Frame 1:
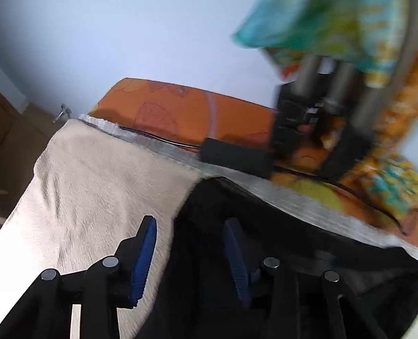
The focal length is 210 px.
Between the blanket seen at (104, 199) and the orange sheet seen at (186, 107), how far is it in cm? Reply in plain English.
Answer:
The distance from the orange sheet seen at (186, 107) to the blanket seen at (104, 199) is 13 cm.
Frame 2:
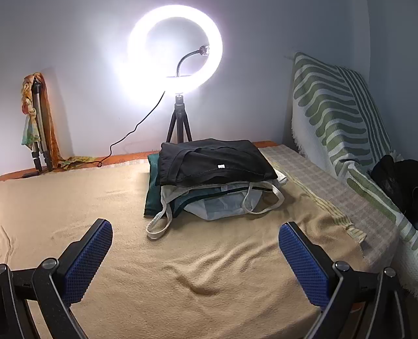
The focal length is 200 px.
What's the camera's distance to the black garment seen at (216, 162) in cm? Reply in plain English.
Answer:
From where the picture was taken, the black garment seen at (216, 162) is about 40 cm away.
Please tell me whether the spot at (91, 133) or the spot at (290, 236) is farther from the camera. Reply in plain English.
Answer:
Of the two, the spot at (91, 133) and the spot at (290, 236), the farther is the spot at (91, 133).
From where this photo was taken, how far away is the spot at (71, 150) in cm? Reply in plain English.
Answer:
In camera coordinates, the spot at (71, 150) has a depth of 56 cm.
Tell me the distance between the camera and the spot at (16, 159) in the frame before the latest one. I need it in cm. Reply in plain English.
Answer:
As far as I can tell, the spot at (16, 159) in the frame before the latest one is 73 cm from the camera.
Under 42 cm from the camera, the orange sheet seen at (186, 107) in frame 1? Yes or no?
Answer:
Yes.
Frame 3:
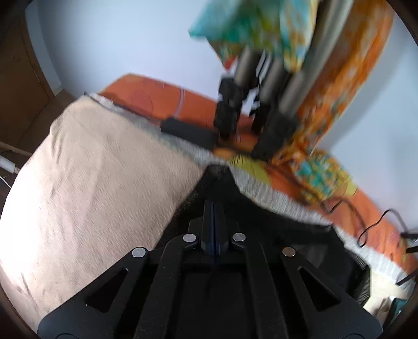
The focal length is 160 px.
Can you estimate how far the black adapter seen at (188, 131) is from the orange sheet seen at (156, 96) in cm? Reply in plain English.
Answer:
Measured in 3D, the distance from the orange sheet seen at (156, 96) to the black adapter seen at (188, 131) is 9 cm.
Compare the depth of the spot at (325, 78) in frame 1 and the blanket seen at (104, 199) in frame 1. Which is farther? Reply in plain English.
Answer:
Between the spot at (325, 78) in frame 1 and the blanket seen at (104, 199) in frame 1, the object deeper in the scene is the blanket seen at (104, 199) in frame 1.
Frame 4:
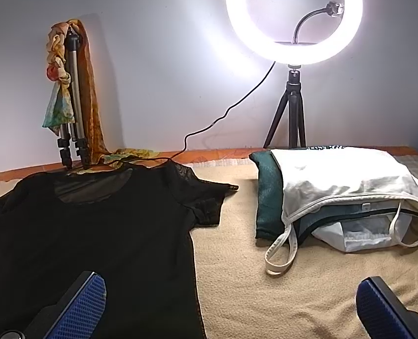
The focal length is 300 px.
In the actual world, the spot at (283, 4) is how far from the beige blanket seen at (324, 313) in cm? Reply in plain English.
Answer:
The direct distance between the spot at (283, 4) and the beige blanket seen at (324, 313) works out to 54 cm.
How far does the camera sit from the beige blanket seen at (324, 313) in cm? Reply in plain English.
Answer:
The beige blanket seen at (324, 313) has a depth from the camera of 27 cm.
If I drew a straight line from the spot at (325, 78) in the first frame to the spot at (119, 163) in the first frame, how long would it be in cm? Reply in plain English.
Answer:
The distance from the spot at (325, 78) in the first frame to the spot at (119, 163) in the first frame is 18 cm.
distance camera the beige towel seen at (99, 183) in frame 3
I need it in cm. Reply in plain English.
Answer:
Measured from the camera, the beige towel seen at (99, 183) in frame 3 is 13 cm away.
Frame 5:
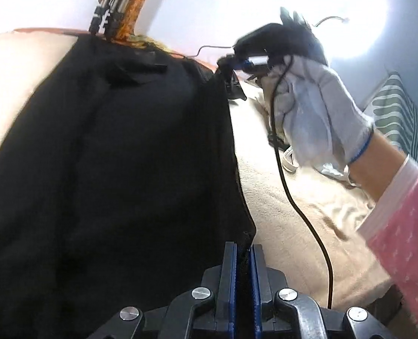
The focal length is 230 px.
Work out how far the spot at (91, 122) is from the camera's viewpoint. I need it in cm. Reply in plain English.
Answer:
The depth of the spot at (91, 122) is 22 cm.
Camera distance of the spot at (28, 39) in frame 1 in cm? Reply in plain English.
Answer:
Relative to the camera, the spot at (28, 39) in frame 1 sits at a depth of 33 cm.
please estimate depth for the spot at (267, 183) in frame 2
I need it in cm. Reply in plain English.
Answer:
The depth of the spot at (267, 183) in frame 2 is 39 cm.
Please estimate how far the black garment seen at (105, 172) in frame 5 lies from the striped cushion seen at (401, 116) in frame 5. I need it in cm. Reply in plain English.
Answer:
distance from the black garment seen at (105, 172) in frame 5 to the striped cushion seen at (401, 116) in frame 5 is roughly 99 cm
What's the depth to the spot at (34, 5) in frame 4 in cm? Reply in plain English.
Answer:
Seen from the camera, the spot at (34, 5) in frame 4 lies at a depth of 51 cm.
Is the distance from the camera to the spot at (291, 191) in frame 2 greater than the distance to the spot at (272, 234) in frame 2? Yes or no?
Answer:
Yes.
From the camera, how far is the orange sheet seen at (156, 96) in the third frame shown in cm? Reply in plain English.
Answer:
The orange sheet seen at (156, 96) in the third frame shown appears at a camera distance of 21 cm.
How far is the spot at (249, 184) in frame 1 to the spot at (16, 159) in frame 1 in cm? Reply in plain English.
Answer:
A straight line from the spot at (249, 184) in frame 1 to the spot at (16, 159) in frame 1 would be 115 cm long.
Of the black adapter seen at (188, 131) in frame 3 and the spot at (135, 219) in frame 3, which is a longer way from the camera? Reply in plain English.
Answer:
Of the black adapter seen at (188, 131) in frame 3 and the spot at (135, 219) in frame 3, the one with the larger depth is the black adapter seen at (188, 131) in frame 3.
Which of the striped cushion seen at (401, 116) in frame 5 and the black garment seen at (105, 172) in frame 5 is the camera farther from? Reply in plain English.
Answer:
Out of the striped cushion seen at (401, 116) in frame 5 and the black garment seen at (105, 172) in frame 5, the one further from the camera is the striped cushion.
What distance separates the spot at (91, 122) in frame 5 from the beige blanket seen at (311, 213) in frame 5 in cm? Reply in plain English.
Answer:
The straight-line distance between the spot at (91, 122) in frame 5 and the beige blanket seen at (311, 213) in frame 5 is 30 cm.
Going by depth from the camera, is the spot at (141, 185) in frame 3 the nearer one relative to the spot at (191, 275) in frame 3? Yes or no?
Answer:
No.
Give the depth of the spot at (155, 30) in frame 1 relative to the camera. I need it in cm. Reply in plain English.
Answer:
Relative to the camera, the spot at (155, 30) in frame 1 sits at a depth of 20 cm.
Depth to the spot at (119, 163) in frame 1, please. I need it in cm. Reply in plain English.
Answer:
The depth of the spot at (119, 163) in frame 1 is 19 cm.
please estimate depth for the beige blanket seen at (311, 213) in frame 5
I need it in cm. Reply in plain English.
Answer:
The depth at the beige blanket seen at (311, 213) in frame 5 is 29 cm.
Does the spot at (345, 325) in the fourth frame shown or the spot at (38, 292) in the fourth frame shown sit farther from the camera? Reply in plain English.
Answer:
Of the pair the spot at (345, 325) in the fourth frame shown and the spot at (38, 292) in the fourth frame shown, the one farther out is the spot at (38, 292) in the fourth frame shown.
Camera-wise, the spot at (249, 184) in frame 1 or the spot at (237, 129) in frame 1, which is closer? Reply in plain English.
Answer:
Between the spot at (249, 184) in frame 1 and the spot at (237, 129) in frame 1, the lens is nearest to the spot at (249, 184) in frame 1.
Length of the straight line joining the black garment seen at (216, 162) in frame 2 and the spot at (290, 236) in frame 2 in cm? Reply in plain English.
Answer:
The real-world distance between the black garment seen at (216, 162) in frame 2 and the spot at (290, 236) in frame 2 is approximately 31 cm.
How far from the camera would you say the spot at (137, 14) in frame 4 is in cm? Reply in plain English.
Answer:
The spot at (137, 14) in frame 4 sits 55 cm from the camera.
